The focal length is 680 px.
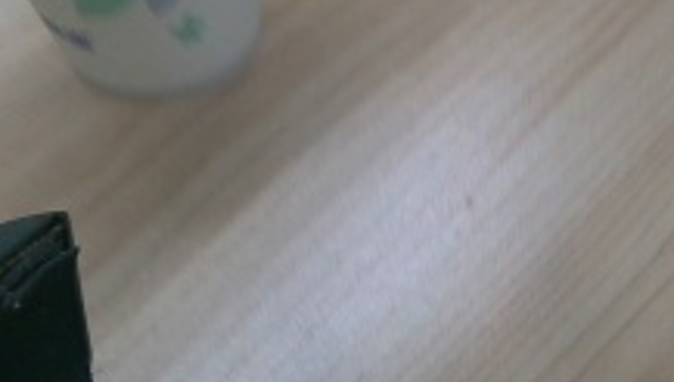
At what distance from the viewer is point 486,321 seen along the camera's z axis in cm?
13.9

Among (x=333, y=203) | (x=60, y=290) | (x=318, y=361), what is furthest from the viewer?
(x=333, y=203)

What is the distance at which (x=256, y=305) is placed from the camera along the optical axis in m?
0.143

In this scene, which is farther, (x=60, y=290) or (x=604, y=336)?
(x=604, y=336)

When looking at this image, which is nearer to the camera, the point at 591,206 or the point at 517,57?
the point at 591,206

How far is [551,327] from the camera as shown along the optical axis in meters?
0.138

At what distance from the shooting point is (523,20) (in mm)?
190

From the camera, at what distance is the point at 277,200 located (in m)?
0.158

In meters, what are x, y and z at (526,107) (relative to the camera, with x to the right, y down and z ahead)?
(0.049, -0.021, 0.172)

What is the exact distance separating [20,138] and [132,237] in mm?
43

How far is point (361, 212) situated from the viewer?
0.509ft

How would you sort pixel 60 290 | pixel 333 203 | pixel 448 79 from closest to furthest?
pixel 60 290
pixel 333 203
pixel 448 79

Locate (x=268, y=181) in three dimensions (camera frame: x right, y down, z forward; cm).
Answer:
(-1.6, -0.2, 16.1)

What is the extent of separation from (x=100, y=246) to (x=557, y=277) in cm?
10.1

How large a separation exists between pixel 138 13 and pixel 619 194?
4.58 inches

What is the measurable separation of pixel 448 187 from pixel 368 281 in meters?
0.031

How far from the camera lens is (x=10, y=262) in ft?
0.254

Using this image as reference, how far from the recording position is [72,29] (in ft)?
0.512

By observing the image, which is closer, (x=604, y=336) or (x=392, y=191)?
(x=604, y=336)

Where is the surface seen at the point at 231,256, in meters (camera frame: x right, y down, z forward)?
(-0.023, 0.015, 0.150)

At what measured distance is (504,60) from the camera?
0.182 m

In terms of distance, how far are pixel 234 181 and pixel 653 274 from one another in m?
0.098
